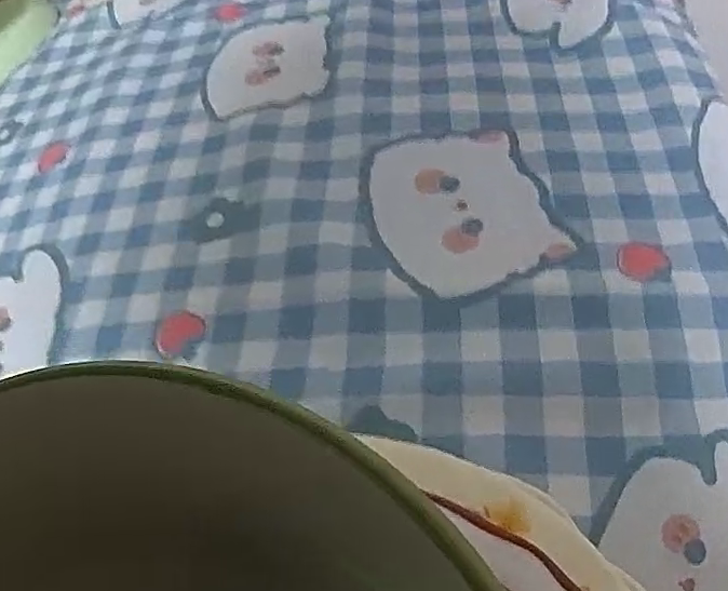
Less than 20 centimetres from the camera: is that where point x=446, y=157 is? no
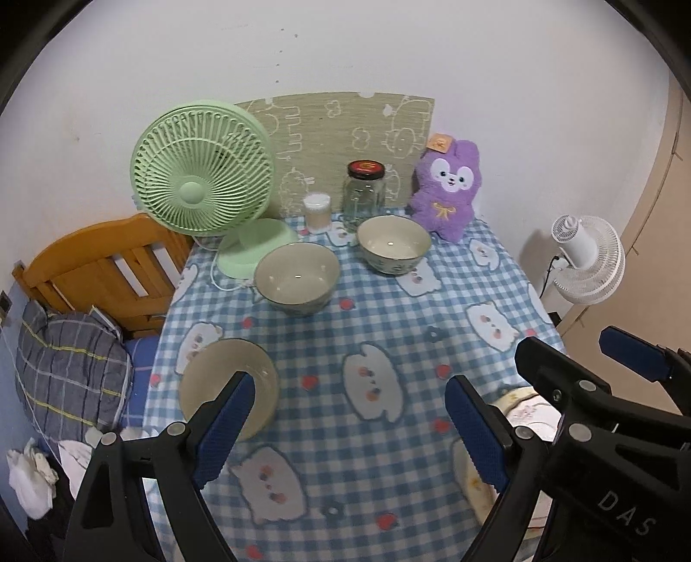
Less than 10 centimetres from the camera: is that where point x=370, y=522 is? no
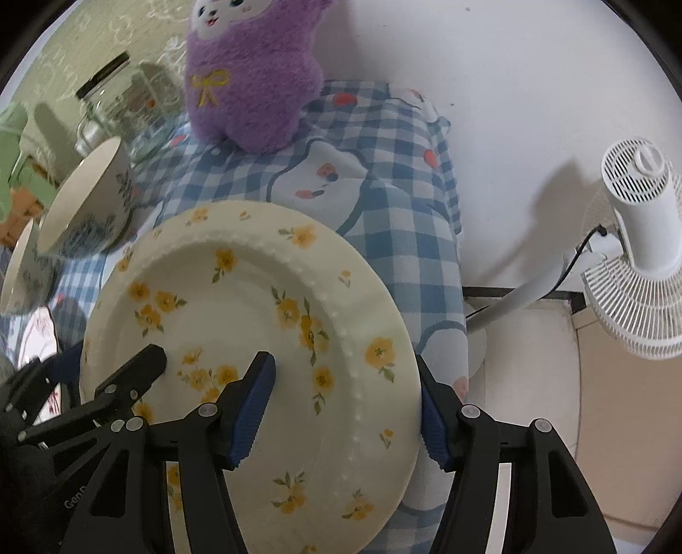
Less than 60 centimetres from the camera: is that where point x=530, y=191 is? yes
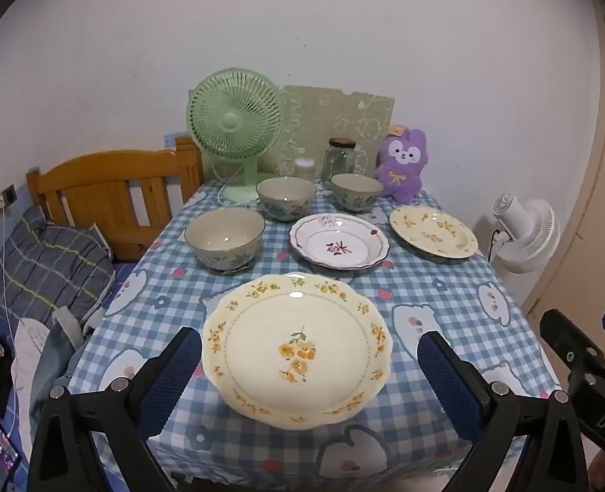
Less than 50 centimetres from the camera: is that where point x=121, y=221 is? no
